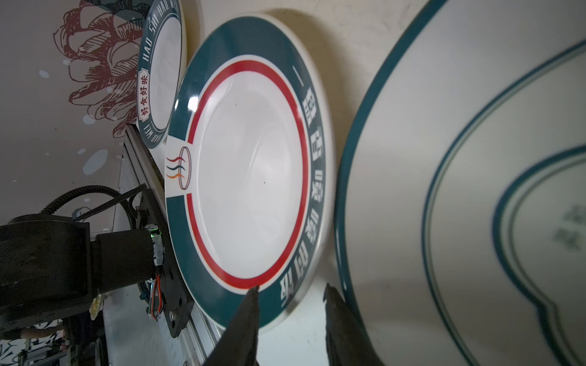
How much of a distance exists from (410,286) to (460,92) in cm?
6.9

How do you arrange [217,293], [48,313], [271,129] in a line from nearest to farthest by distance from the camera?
[271,129] → [217,293] → [48,313]

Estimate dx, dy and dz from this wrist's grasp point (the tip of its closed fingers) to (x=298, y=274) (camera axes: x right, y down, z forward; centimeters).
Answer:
(0.3, -0.8, 0.6)

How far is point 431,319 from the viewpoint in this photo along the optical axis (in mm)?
77

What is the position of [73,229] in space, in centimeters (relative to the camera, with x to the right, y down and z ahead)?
(-22.4, 4.6, 20.9)

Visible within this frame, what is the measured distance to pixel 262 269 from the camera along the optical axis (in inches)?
5.42

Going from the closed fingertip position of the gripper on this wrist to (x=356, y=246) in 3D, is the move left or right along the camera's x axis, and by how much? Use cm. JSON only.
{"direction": "right", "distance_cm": 2.7}

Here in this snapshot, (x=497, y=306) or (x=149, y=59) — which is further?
(x=149, y=59)

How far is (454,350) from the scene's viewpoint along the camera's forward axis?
7.3 cm

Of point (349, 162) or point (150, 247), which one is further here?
point (150, 247)

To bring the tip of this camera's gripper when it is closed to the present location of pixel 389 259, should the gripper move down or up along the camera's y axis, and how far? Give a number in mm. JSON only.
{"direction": "up", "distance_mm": 21}

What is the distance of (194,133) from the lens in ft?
0.654

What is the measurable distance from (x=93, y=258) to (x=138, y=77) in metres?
0.251

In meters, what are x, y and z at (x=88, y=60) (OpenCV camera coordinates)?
(-0.368, -0.202, 0.369)

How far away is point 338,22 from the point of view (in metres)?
0.111

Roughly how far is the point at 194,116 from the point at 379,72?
0.172 meters

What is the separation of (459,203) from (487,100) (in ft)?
0.109

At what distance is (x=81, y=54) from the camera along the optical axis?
36.1 centimetres

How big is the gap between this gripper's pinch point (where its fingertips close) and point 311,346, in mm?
49

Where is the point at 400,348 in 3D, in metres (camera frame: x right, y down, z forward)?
(0.042, 0.060, 0.078)

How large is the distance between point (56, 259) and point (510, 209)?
12.49 inches

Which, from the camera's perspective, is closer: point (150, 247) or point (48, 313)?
point (48, 313)

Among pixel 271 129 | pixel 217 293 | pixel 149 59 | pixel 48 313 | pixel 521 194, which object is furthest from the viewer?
pixel 149 59

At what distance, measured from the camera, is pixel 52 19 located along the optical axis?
0.324 m

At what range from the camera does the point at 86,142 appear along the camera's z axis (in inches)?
16.73

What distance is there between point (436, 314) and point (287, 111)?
11.3 cm

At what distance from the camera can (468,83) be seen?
0.228ft
